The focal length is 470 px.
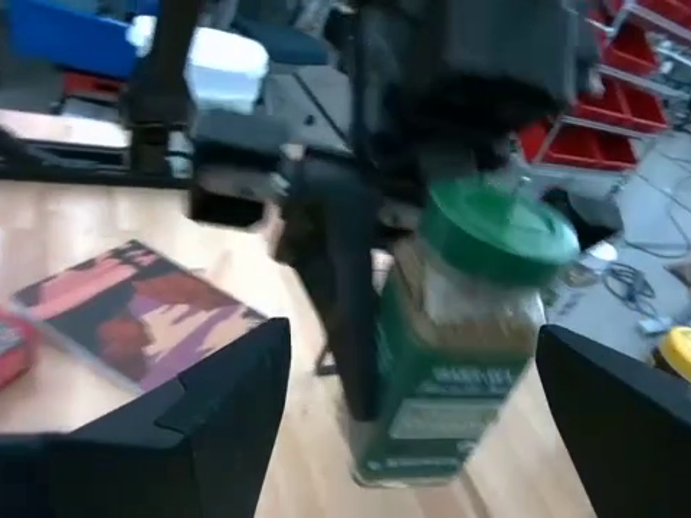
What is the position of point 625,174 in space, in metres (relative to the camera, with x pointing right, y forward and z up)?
(2.163, 3.451, 0.651)

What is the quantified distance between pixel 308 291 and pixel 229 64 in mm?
1639

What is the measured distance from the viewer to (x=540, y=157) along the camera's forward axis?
9.750 ft

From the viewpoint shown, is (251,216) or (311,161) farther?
(251,216)

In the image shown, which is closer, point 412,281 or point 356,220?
point 412,281

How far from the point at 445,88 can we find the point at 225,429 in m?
0.13

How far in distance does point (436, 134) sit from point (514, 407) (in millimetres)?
468

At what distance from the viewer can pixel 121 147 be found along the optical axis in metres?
0.69

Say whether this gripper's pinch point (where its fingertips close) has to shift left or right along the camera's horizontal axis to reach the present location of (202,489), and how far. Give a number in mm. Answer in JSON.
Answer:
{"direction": "left", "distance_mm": 37}

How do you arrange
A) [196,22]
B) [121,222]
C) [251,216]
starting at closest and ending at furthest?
[251,216]
[196,22]
[121,222]

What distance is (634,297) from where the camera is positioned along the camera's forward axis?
2525mm

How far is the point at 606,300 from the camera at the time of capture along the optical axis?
2421 mm

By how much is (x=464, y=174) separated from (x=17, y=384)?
1.359 feet

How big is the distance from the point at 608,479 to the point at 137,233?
602 mm

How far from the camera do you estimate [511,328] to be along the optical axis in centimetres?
13.2

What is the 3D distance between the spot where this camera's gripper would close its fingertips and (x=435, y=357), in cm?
2.8

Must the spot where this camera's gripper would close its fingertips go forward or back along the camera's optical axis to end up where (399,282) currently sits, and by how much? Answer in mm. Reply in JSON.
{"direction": "forward", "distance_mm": 40}

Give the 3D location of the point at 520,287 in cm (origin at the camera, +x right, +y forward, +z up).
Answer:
(4.8, 12.5, -0.8)

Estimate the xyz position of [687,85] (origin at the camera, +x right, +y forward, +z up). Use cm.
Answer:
(267.2, 345.3, 135.8)

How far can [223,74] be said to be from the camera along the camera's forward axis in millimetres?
1624

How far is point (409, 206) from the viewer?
0.618 feet

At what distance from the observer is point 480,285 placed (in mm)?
128

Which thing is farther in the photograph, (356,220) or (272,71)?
(272,71)

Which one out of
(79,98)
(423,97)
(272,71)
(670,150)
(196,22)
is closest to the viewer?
(423,97)

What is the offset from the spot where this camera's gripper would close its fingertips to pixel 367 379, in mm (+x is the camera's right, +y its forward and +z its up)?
(-10, 47, -21)

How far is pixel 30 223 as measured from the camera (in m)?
0.55

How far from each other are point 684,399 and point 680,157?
19.143ft
